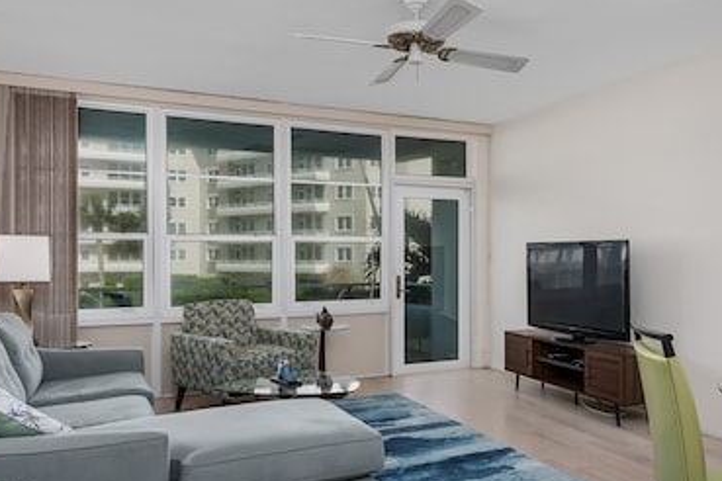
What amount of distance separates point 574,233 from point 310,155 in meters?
2.56

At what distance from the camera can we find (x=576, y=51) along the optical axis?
4229mm

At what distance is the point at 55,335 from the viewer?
5090mm

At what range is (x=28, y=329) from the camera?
4294mm

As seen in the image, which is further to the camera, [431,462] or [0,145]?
[0,145]

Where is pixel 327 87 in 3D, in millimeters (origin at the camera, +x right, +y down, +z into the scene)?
(-254, -1235, 5267)

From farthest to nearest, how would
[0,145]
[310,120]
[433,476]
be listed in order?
[310,120] → [0,145] → [433,476]

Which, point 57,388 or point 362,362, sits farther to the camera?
point 362,362

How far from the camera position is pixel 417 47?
3.39 meters

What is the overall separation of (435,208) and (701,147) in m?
2.96

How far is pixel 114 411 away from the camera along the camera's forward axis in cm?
314

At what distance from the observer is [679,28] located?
374 cm

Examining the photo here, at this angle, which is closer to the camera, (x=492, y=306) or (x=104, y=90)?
(x=104, y=90)

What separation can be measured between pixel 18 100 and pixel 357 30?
2.82 m

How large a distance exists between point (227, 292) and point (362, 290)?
4.30ft

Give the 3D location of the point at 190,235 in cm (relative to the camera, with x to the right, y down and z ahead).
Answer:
(-148, -3, 571)

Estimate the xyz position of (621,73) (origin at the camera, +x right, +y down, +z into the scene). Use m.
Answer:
(1.96, -1.25, 4.69)

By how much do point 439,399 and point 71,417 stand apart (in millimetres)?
3001

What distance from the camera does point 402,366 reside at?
250 inches

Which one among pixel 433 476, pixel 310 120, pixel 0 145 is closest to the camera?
pixel 433 476

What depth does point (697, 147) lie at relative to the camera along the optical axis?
420 cm

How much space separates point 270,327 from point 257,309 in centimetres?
23

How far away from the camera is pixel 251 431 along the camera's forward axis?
2.41 meters
